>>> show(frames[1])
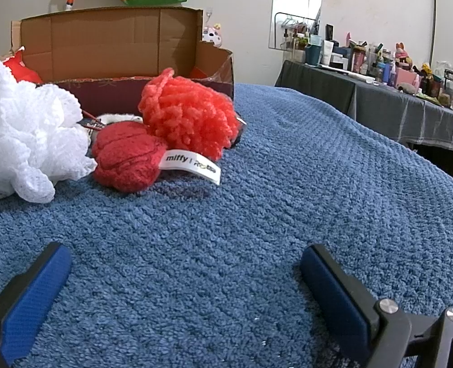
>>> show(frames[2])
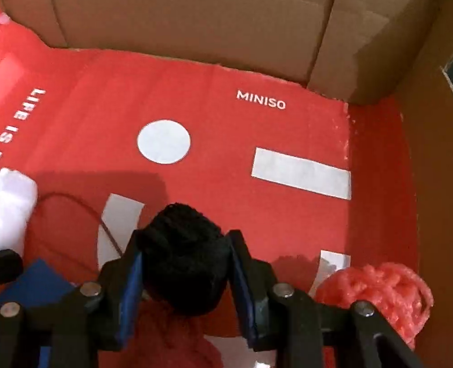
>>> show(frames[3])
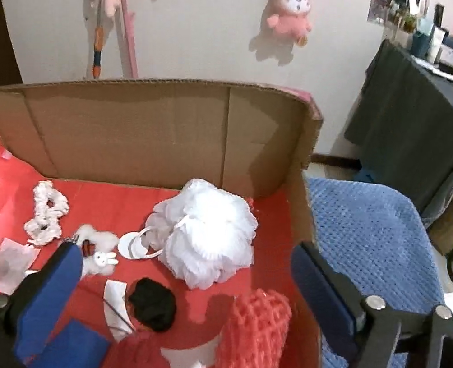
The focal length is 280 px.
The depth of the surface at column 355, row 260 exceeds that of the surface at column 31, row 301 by 0.220 meters.
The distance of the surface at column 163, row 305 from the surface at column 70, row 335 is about 0.088 meters.
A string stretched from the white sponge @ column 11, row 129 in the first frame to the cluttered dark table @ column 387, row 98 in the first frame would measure 1.059 meters.
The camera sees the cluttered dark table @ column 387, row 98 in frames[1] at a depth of 0.848 meters.
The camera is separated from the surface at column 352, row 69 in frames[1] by 1.283 meters.
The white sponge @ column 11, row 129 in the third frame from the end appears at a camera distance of 0.094 meters.
